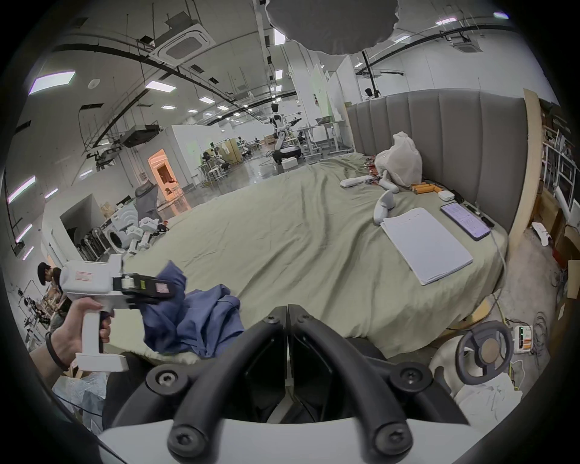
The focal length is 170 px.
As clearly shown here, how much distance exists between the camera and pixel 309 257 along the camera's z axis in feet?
1.33

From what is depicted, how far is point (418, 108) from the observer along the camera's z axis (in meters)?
0.40

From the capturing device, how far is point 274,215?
652 mm

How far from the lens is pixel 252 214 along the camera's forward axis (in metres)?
0.73

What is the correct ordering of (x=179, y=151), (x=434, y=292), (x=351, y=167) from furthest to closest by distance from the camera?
(x=179, y=151)
(x=351, y=167)
(x=434, y=292)

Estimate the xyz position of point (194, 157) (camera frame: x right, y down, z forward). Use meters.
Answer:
(-4.112, -3.198, 6.159)

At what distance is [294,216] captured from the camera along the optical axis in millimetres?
599

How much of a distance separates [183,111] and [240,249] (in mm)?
8487

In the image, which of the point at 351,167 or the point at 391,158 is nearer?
the point at 391,158

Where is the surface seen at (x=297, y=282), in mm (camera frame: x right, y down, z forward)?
(15, 106, 349)

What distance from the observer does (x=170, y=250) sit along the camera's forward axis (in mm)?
698

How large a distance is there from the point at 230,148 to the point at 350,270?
768.7 centimetres

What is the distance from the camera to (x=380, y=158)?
598mm

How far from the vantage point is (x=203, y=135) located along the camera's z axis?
6343mm

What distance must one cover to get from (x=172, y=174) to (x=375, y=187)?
8039 millimetres

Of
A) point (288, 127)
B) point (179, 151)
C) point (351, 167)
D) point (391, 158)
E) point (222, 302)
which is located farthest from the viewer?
point (179, 151)

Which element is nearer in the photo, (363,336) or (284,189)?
(363,336)

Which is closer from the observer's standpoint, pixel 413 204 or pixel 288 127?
pixel 413 204

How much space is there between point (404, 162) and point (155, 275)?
1030mm

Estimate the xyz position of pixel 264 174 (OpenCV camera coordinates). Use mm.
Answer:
(-595, -1340, 3824)

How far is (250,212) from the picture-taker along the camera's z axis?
0.75 m

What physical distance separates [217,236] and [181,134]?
7.54 meters

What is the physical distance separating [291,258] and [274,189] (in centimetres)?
58.8
